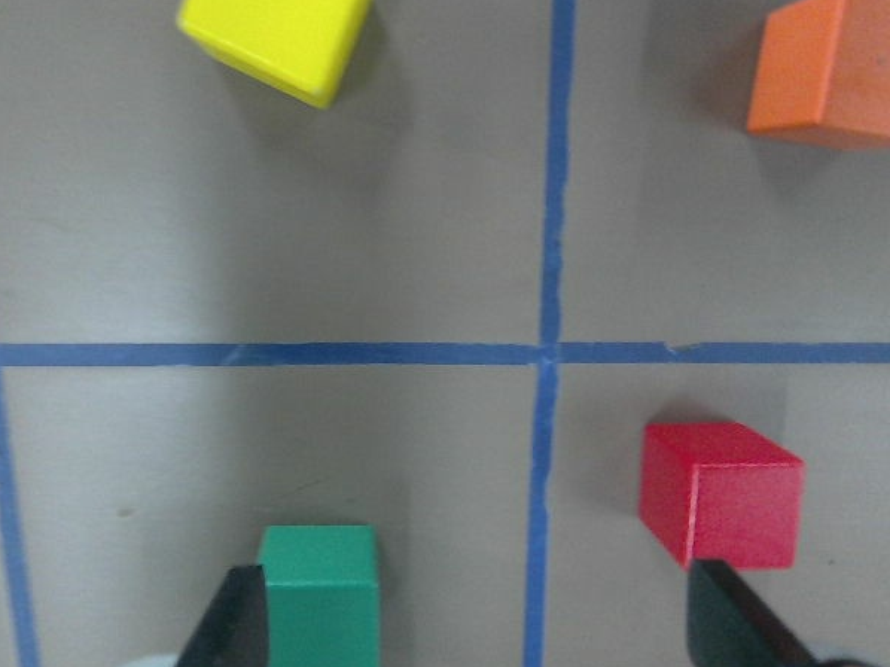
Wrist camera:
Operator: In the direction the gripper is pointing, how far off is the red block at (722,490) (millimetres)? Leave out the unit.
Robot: 119
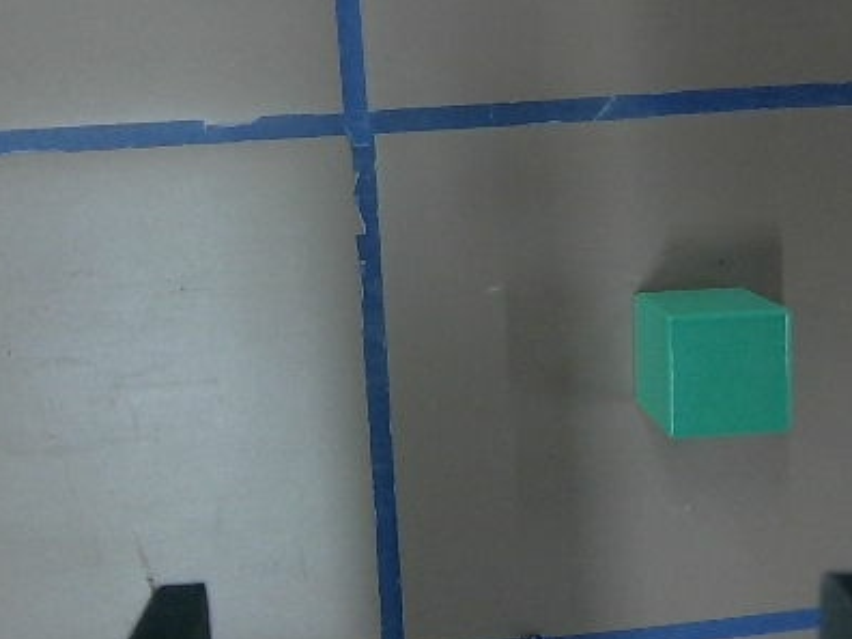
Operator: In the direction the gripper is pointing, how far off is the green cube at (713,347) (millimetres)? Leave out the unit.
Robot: 226
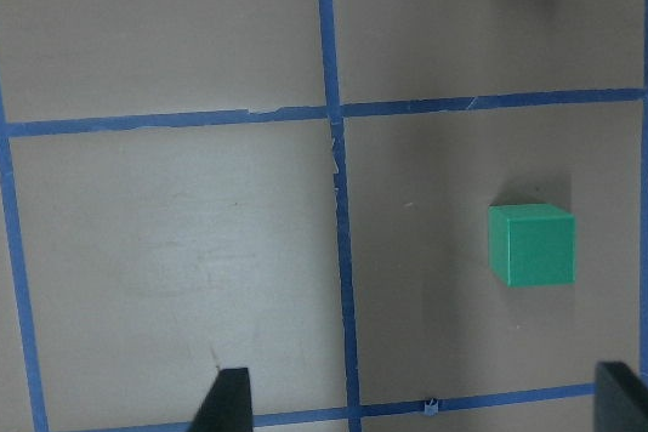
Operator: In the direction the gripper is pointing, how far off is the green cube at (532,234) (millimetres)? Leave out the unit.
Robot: 230
